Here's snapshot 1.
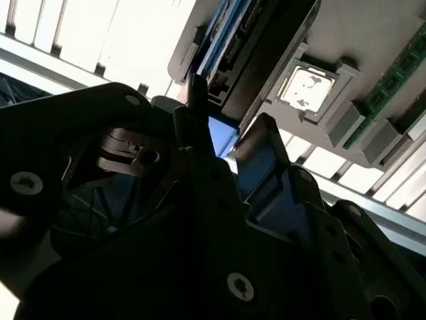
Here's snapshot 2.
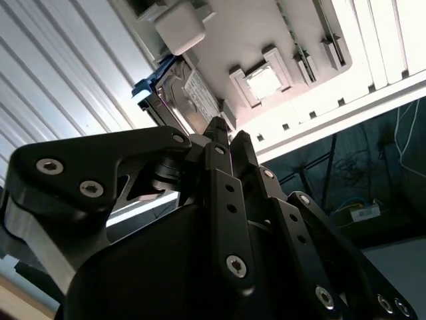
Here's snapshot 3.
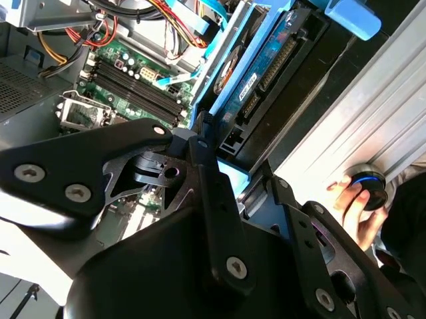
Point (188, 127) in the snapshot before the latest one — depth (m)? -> around 0.22 m
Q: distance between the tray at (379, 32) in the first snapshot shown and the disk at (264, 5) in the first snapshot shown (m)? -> around 0.18 m
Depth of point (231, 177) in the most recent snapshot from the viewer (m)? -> around 0.14 m
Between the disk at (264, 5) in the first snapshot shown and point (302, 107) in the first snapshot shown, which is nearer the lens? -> the disk at (264, 5) in the first snapshot shown
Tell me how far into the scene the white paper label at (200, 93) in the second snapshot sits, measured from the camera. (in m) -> around 0.30 m
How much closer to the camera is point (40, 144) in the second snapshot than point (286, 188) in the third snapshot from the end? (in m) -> 0.04 m
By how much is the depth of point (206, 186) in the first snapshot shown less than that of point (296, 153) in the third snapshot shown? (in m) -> 0.36 m
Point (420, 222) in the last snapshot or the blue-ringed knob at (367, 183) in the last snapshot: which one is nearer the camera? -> the blue-ringed knob at (367, 183) in the last snapshot
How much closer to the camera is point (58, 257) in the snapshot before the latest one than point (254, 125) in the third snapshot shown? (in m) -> 0.06 m
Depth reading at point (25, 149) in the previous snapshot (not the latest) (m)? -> around 0.07 m
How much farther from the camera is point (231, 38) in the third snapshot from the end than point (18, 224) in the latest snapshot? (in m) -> 0.07 m
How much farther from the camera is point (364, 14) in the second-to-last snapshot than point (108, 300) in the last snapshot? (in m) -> 0.25 m
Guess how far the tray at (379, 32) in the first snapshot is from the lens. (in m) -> around 0.27 m
